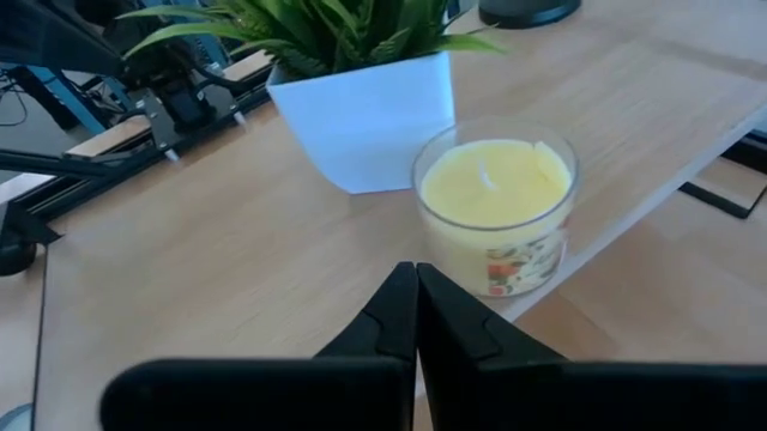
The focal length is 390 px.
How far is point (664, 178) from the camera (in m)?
0.156
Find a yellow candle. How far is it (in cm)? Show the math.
Position in the image: (494, 190)
Opposite edges: (496, 140), (496, 295)
Size in the image = 295 - 140 = 155 px
Actual size ≈ 5.6 cm
Depth = focal length · actual size / size in the image = 390 · 5.6 / 155 = 14.1 cm
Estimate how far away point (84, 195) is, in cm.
52.8
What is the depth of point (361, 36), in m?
0.123
